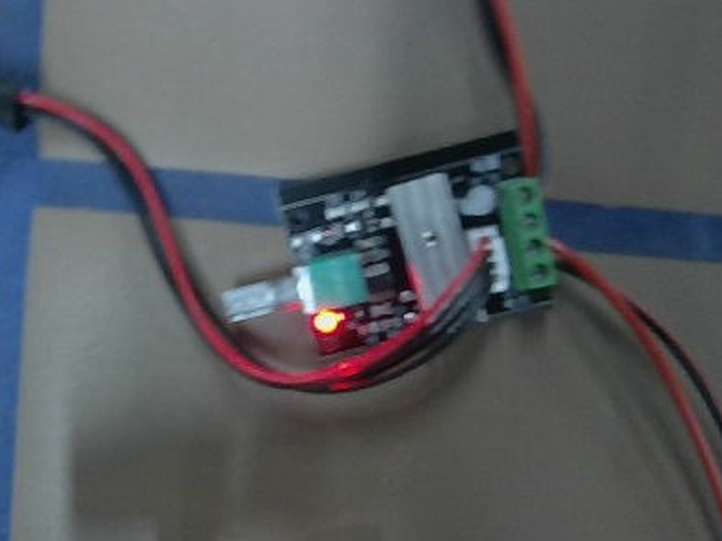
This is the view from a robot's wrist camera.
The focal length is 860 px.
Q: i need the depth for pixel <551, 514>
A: 18.4 centimeters
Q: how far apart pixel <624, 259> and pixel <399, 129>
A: 5.4 centimeters
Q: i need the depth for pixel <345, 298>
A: 16.5 centimeters
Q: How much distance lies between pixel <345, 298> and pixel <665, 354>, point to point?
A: 7.1 centimeters
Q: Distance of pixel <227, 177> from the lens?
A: 17.6 centimeters
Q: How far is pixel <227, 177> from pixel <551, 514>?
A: 9.8 centimeters
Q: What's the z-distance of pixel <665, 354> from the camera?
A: 18.6 centimeters
